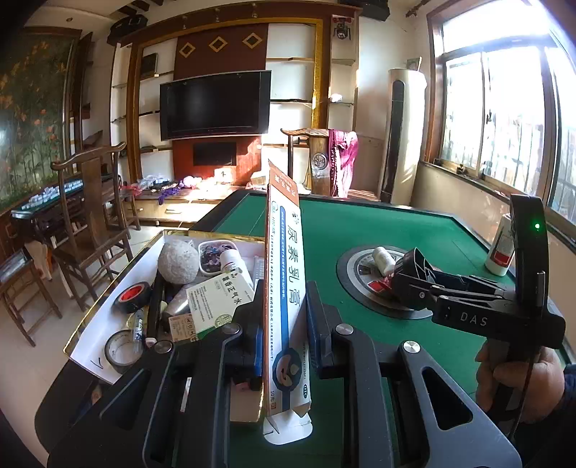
Between the green felt table at pixel 378,227 and the spot at 221,62, the one lying at greater depth is the spot at 221,62.
The distance from the camera to the tall white-and-orange cardboard medicine box at pixel 284,288 comes out to 9.7 centimetres.
In terms of distance to the camera, between the spot at 257,370 and the grey round stone-like ball at pixel 178,261 the larger belongs to the grey round stone-like ball at pixel 178,261.
The shallow gold-rimmed rectangular tray at pixel 110,290 is at a depth of 22.9 centimetres.
Relative to the camera, the green-and-white medicine carton at pixel 216,302 sits at a depth of 20.4 centimetres.
As for the red core at pixel 130,295 and the spot at 160,229, the farther away is the spot at 160,229.
